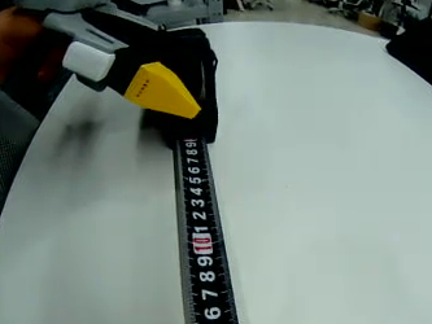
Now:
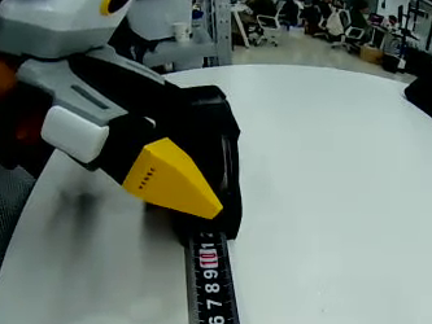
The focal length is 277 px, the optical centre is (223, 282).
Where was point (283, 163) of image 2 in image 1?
[262, 94]
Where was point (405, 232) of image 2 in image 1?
[372, 148]
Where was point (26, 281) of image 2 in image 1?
[33, 194]
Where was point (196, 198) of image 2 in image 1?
[180, 102]
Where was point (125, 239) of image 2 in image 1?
[122, 151]
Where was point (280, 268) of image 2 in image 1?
[255, 165]
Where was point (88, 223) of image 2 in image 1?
[90, 143]
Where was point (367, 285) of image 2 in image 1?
[333, 181]
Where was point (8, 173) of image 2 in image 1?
[14, 116]
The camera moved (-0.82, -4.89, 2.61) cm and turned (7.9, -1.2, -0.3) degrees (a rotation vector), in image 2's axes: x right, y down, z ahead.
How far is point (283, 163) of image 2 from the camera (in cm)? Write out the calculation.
Match in image 1: (262, 94)
Lens distortion: too large to triangulate
Estimated depth ~ 21.8 cm
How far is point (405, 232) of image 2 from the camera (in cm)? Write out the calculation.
Match in image 1: (372, 148)
Lens distortion: too large to triangulate
Estimated depth ~ 17.7 cm
